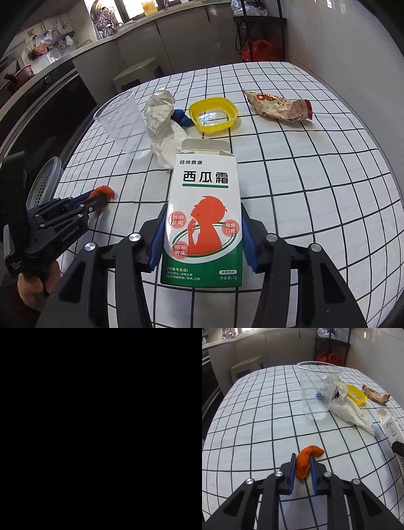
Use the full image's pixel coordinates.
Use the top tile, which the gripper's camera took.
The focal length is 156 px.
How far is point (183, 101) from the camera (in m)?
0.303
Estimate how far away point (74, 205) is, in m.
0.154
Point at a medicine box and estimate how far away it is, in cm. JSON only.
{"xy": [203, 222], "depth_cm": 9.5}
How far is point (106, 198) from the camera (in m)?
0.185
